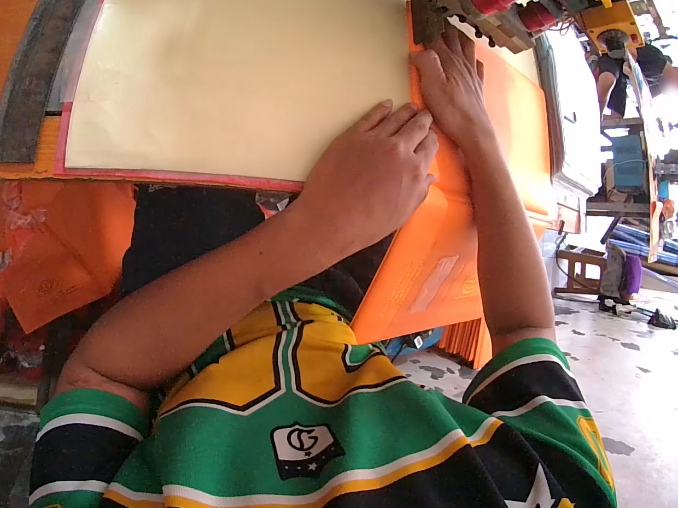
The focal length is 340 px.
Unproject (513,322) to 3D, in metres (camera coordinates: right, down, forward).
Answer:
(0.204, 0.081, 0.350)

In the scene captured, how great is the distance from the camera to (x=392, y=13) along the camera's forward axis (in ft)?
1.009

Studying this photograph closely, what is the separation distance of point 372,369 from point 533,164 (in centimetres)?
42.4

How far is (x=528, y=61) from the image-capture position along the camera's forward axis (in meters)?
0.495

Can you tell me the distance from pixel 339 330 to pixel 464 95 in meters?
0.292

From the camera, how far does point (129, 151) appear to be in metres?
0.198

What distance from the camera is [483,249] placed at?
37.1cm

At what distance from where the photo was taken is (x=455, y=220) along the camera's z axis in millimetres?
375

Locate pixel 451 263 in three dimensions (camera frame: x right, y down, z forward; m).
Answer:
(0.150, 0.014, 0.432)

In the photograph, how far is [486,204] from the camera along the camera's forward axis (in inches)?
13.56

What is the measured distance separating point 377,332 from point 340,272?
0.325 feet

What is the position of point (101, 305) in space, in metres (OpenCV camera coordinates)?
(-0.213, 0.048, 0.245)

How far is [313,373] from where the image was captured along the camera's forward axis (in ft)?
0.985

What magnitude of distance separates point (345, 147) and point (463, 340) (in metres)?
0.894

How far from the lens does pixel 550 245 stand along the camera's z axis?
2.376 metres

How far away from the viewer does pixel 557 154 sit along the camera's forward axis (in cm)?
49.9
